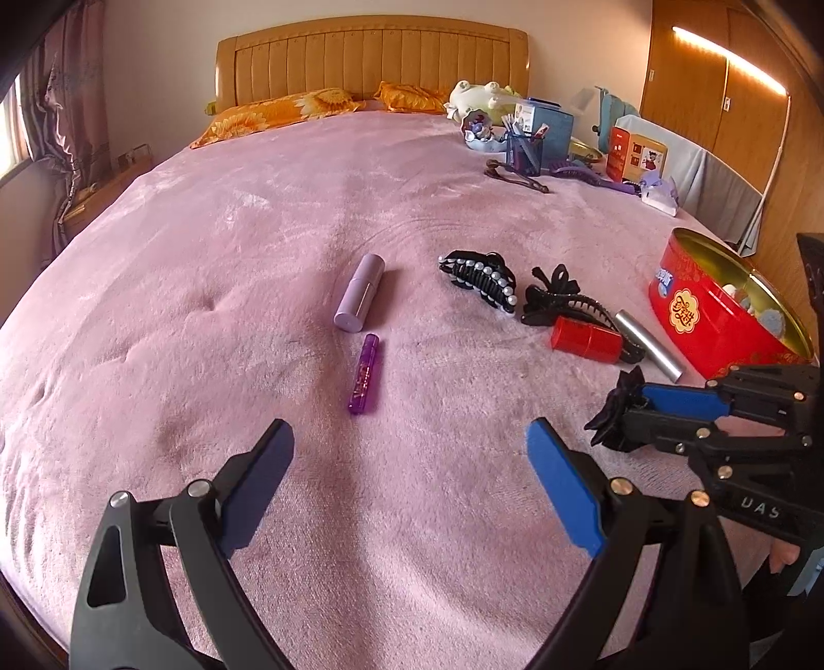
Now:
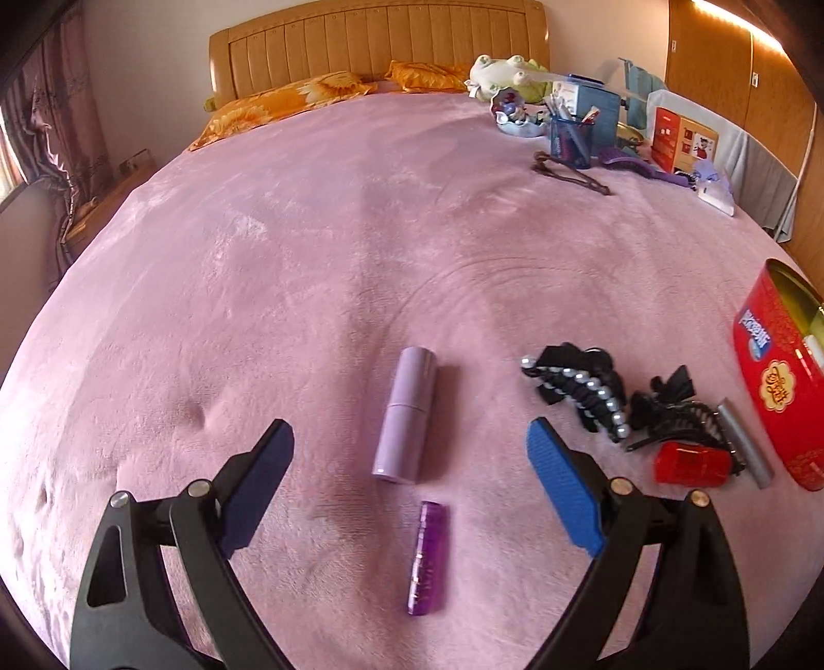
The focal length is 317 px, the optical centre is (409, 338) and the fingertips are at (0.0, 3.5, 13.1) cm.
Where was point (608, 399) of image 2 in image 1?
[498, 279]
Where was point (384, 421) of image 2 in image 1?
[346, 290]
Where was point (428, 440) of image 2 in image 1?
[374, 303]
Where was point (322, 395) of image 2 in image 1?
[306, 281]
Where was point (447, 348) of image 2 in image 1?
[393, 261]
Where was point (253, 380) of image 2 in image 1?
[256, 280]
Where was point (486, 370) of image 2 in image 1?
[417, 270]
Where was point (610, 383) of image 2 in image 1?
[500, 271]
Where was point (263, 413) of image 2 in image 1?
[263, 293]
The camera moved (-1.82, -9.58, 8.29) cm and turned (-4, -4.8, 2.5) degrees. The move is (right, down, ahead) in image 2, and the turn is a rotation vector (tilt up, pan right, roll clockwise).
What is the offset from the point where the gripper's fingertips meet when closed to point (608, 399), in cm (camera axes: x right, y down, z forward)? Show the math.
Match in image 1: (498, 279)
Lens distortion: too large to triangulate
Depth ≈ 13.7 cm
Right of the camera ≈ 10.3 cm
Down from the camera ≈ 3.1 cm
Offset = (right, down, depth) − fingertips = (10.3, 3.1, 13.7) − (0.0, 3.5, 13.1) = (10.3, -0.4, 0.6) cm
Would closing now pinch that exact spot? no
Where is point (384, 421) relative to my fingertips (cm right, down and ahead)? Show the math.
Match in image 1: (346, 290)
Lens distortion: small
Without the rotation = (346, 290) rotated by (4, 4.8, -2.5) degrees = (370, 270)
Disparity in y = 270 − 421 = -151 px
Pixels from centre = 270 − 338 = -68 px
Depth = (focal length × move down − pixels from centre × move ahead) ÷ disparity = (317 × (-9.58) − (-68) × 8.29) ÷ (-151) = (-3036.86 − (-563.72)) ÷ (-151) = -2473.14 ÷ (-151) = 16.4 cm
Right of the camera = (x − centre x) × depth ÷ focal length = (384 − 409) × 16.4 ÷ 317 = -1.3 cm
Down from the camera = (y − centre y) × depth ÷ focal length = (421 − 338) × 16.4 ÷ 317 = 4.3 cm
Offset = (right, down, depth) − fingertips = (-1.3, 4.3, 16.4) − (0.0, 3.5, 13.1) = (-1.3, 0.8, 3.3) cm
Would closing now pinch that exact spot? no
